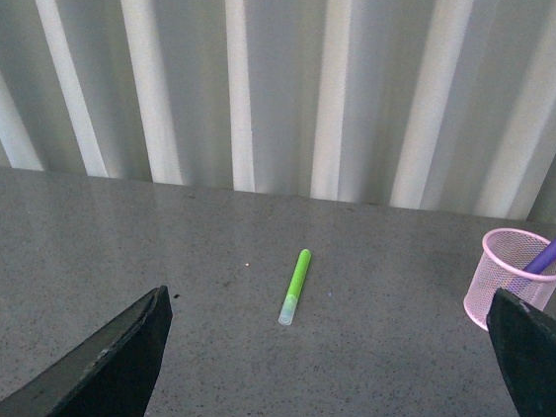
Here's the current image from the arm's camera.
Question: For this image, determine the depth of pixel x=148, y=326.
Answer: 86 millimeters.

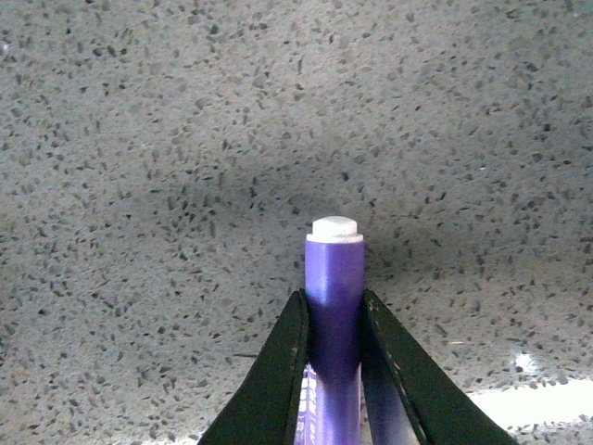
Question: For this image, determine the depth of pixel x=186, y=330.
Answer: 109 millimeters.

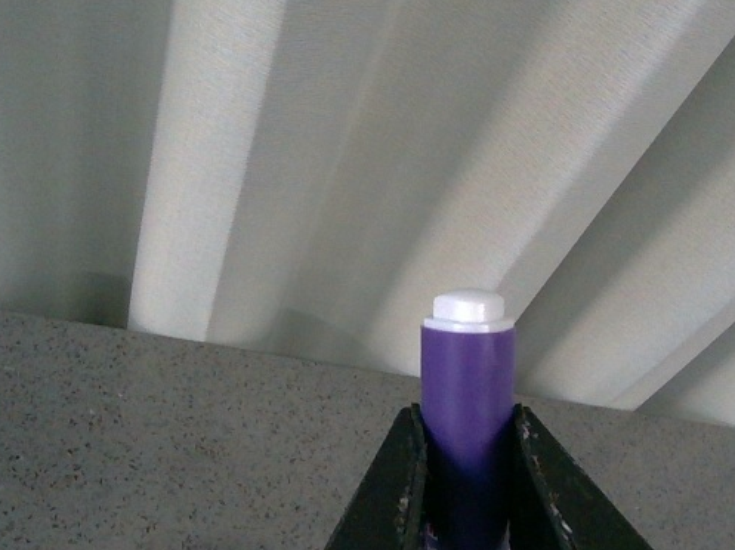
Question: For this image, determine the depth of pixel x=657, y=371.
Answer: 434 millimeters.

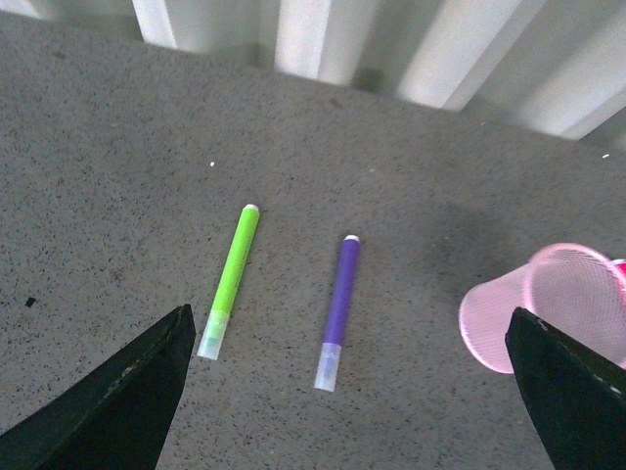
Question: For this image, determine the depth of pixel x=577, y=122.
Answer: 433 millimeters.

